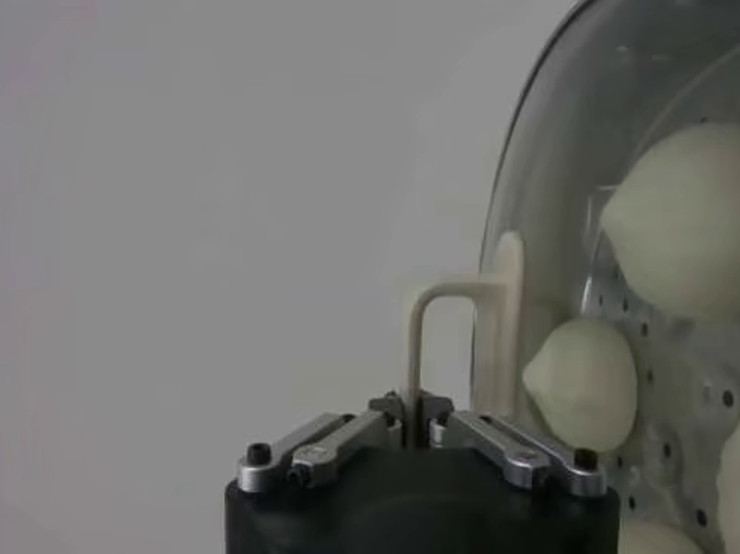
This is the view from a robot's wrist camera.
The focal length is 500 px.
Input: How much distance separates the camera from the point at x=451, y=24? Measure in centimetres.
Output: Approx. 49.4 centimetres
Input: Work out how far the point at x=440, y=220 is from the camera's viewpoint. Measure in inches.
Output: Approx. 20.0 inches
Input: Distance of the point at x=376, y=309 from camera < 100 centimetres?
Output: Yes
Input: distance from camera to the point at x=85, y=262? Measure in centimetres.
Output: Approx. 49.5 centimetres
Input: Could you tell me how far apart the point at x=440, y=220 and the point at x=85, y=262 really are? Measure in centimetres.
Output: Approx. 35.5 centimetres
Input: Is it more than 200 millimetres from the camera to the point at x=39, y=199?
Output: Yes
